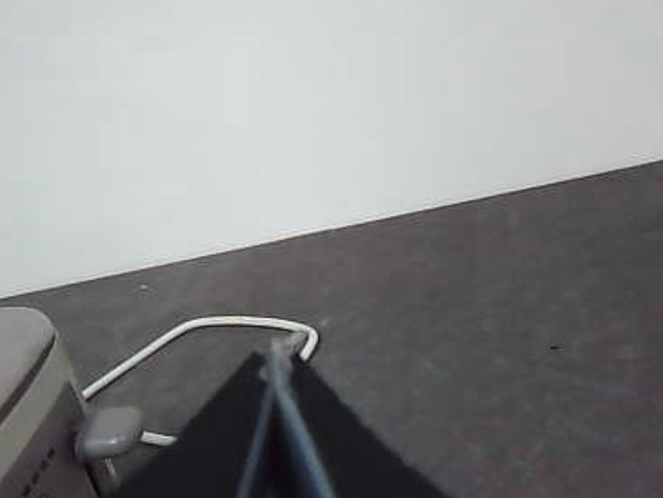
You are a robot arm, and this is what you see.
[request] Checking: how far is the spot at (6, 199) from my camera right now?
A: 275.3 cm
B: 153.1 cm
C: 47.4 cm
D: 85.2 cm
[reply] D
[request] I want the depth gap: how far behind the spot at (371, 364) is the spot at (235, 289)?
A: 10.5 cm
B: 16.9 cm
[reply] B
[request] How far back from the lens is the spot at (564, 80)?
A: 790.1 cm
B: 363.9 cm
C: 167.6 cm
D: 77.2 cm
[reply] D
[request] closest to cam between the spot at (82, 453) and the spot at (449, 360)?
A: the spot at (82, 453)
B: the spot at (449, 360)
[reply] A
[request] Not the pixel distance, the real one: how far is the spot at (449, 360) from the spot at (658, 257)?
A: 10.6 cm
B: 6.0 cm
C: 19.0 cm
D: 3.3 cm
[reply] C
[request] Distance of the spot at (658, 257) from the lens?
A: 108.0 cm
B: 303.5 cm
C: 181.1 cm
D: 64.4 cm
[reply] D
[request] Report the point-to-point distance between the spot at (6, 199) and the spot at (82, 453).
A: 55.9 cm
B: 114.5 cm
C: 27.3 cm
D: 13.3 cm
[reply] A
